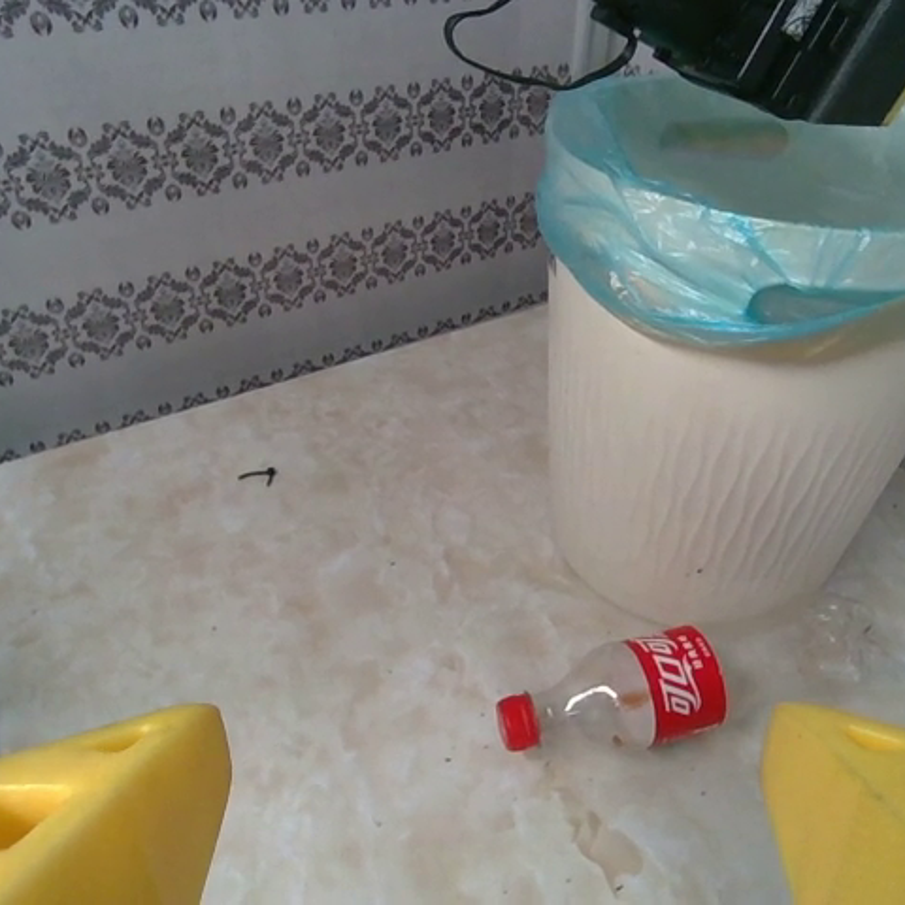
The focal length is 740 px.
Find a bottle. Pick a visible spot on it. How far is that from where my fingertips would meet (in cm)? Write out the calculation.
Where the fingertips would meet: pixel (497, 740), depth ≈ 9.3 cm
Bottle: pixel (640, 692), depth ≈ 41.6 cm
Forward = object depth - fingertip depth = 41.6 - 9.3 = 32.3 cm
Right of the fingertips ≈ 8.2 cm
Down from the fingertips ≈ 9.5 cm
Straight-line distance = √(forward² + right² + down²) = √(32.3² + 8.2² + 9.5²) = 34.7 cm
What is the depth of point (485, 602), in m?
0.530
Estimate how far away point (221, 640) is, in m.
0.499
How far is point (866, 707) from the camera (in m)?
0.472
